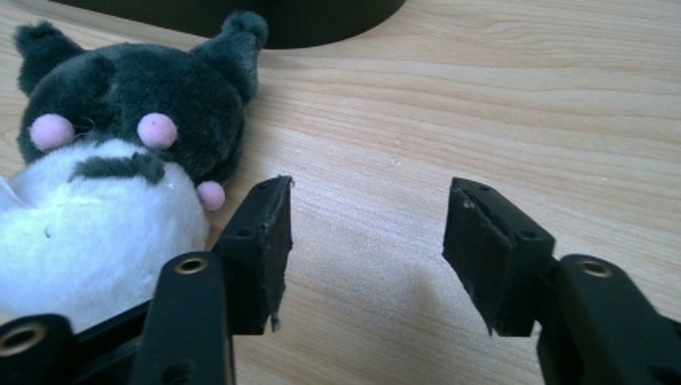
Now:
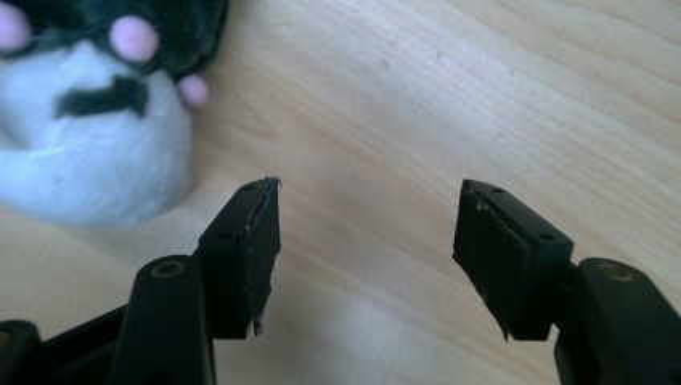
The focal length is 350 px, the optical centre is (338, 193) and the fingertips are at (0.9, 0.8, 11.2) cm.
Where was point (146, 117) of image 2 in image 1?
[156, 186]
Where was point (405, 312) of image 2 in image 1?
out of view
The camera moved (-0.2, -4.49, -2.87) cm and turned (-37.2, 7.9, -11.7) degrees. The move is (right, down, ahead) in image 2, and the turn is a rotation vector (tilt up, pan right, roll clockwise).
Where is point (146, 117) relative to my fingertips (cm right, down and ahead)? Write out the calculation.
In image 1: (156, 186)
Lens distortion: small
With the camera's turn undone = (156, 186) rotated by (37.2, -7.9, 11.7) degrees = (47, -170)
Shift in y = -170 − 117 = -287 px
Pixels from centre = -170 − 193 = -363 px
Depth = (focal length × move down − pixels from centre × move ahead) / shift = (350 × (-4.49) − (-363) × (-2.87)) / (-287) = (-1571.5 − 1041.81) / (-287) = -2613.31 / (-287) = 9.1 cm
Right of the camera = (x − centre x) × depth / focal length = (146 − 338) × 9.1 / 350 = -5.0 cm
Down from the camera = (y − centre y) × depth / focal length = (117 − 193) × 9.1 / 350 = -2.0 cm
From the fingertips = (right, down, depth) − fingertips = (-5.0, -2.0, 9.1) − (0.9, 0.8, 11.2) = (-5.9, -2.8, -2.1) cm
Would the fingertips close on that exact spot? no
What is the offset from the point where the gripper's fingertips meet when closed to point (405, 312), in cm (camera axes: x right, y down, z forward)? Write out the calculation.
In image 1: out of view, so can't triangulate
Depth by eye ≈ 15.3 cm
Right of the camera = (x − centre x) × depth / focal length = (405 − 338) × 15.3 / 350 = 2.9 cm
Down from the camera = (y − centre y) × depth / focal length = (312 − 193) × 15.3 / 350 = 5.2 cm
From the fingertips = (right, down, depth) − fingertips = (2.9, 5.2, 15.3) − (0.9, 0.8, 11.2) = (2.0, 4.4, 4.1) cm
Would the fingertips close on that exact spot? no
